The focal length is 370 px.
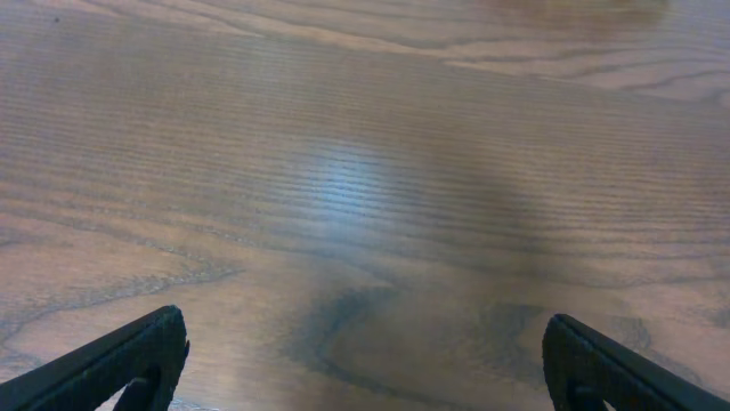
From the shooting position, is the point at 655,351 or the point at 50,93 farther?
the point at 50,93

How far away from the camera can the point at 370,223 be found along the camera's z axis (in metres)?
0.208

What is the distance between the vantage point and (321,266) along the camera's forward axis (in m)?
0.193

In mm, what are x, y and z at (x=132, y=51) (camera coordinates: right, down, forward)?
(-159, -105, 254)

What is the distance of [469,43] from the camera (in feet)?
0.967

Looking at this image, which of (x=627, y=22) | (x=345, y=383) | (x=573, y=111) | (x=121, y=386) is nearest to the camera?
(x=121, y=386)

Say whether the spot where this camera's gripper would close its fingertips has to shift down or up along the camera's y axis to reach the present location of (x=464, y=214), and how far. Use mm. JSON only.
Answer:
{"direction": "up", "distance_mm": 29}

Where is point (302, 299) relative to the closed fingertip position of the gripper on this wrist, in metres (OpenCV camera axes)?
(-0.029, 0.013, 0.090)

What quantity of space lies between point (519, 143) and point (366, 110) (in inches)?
4.14

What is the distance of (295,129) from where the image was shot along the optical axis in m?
0.235

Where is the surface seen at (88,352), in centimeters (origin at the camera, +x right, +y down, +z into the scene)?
(-5.1, 2.7, 6.8)

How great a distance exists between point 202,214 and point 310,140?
7.7 cm

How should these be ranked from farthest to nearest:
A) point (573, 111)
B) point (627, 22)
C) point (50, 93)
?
point (627, 22)
point (573, 111)
point (50, 93)

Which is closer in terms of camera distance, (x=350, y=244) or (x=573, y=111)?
(x=350, y=244)

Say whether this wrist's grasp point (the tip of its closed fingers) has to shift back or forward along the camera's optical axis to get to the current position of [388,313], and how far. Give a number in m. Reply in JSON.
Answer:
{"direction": "forward", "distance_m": 0.091}

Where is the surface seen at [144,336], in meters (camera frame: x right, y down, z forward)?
(-0.047, 0.028, 0.079)

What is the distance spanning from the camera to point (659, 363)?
186mm

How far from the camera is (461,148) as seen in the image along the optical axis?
0.791 ft

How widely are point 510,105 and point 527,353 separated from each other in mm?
168

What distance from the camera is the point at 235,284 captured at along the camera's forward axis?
0.185 metres

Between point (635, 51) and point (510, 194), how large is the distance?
0.677ft

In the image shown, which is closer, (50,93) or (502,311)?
(502,311)

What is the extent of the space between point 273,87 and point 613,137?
0.790 feet

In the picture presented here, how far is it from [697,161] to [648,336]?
146mm

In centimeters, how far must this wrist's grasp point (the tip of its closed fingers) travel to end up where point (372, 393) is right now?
8.9

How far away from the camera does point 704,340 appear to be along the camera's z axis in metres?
0.194

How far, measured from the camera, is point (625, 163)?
0.249 metres
